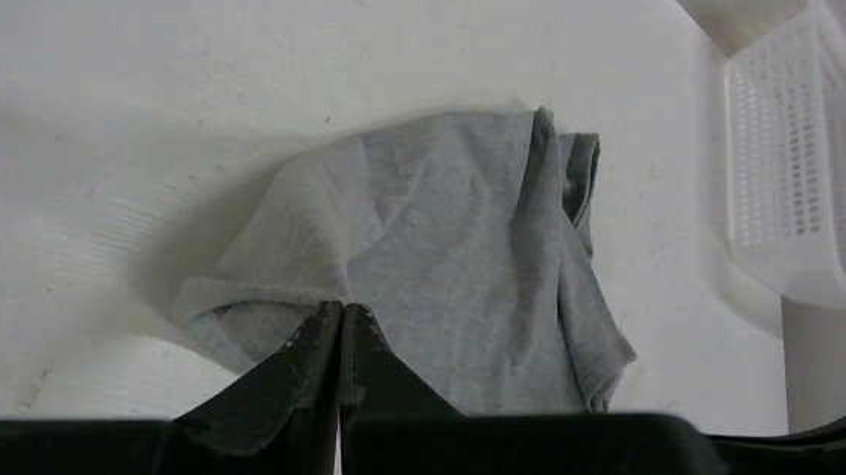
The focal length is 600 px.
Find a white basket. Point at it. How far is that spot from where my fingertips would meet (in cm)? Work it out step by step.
Where the fingertips would meet: pixel (340, 316), depth ≈ 14.9 cm
White basket: pixel (791, 82), depth ≈ 64.7 cm
Forward = object depth − fingertip depth = 64.7 − 14.9 = 49.8 cm
Right of the fingertips ≈ 48.2 cm
Down from the fingertips ≈ -20.2 cm
Straight-line distance = √(forward² + right² + down²) = √(49.8² + 48.2² + (-20.2)²) = 72.2 cm
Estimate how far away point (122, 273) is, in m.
0.262
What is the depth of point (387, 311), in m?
0.343
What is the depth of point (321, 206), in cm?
30.5
